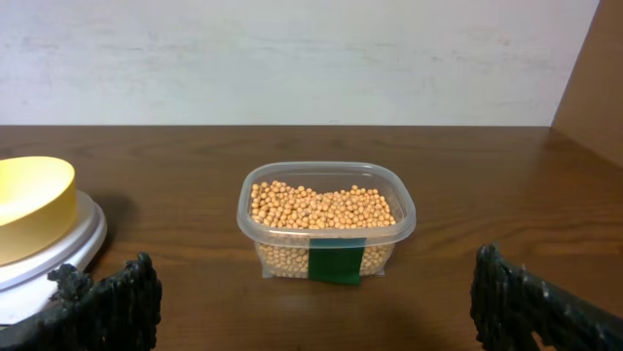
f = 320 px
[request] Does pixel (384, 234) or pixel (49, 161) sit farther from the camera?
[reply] Pixel (49, 161).
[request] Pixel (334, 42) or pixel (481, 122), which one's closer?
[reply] Pixel (334, 42).
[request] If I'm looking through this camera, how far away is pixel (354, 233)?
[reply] Roughly 252mm.
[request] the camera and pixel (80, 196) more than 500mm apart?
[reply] Nope.
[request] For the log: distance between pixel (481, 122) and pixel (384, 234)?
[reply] Roughly 525mm.
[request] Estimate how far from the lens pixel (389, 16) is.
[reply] Roughly 537mm.
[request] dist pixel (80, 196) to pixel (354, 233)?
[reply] Roughly 296mm.
